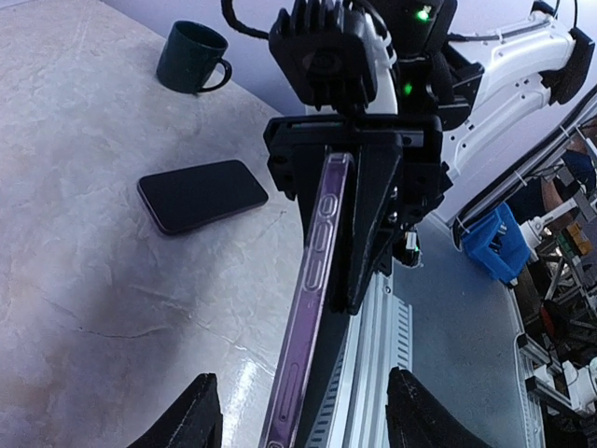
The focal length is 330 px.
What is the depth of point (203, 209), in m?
0.33
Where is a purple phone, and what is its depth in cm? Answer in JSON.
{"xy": [289, 387], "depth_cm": 9.4}
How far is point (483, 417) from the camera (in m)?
0.38
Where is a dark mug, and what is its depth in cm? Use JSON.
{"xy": [193, 50], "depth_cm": 39.3}
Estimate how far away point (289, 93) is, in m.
0.62
